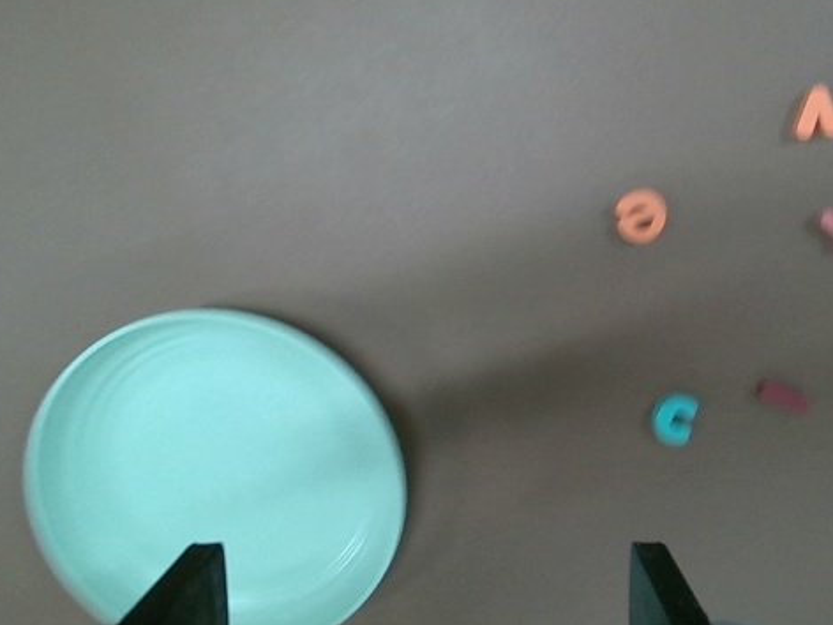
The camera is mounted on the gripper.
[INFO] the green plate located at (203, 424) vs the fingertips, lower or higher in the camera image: higher
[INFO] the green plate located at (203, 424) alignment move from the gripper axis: 13.7 cm to the left / 2.5 cm down
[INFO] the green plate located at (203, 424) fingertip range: 24.9 cm
